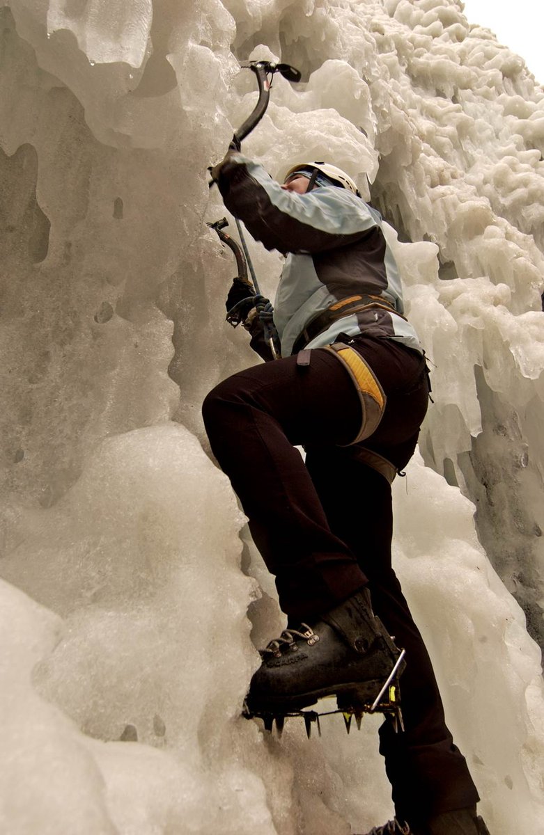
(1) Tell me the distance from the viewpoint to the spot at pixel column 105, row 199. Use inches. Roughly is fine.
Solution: 109 inches
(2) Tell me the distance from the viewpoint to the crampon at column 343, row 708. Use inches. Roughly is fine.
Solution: 82 inches
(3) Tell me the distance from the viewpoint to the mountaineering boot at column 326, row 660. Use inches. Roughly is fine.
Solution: 79 inches
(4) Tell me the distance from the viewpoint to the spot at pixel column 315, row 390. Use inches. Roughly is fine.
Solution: 87 inches
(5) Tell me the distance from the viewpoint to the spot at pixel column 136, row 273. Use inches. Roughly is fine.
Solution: 111 inches
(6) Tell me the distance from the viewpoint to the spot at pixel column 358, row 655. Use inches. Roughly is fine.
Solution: 80 inches
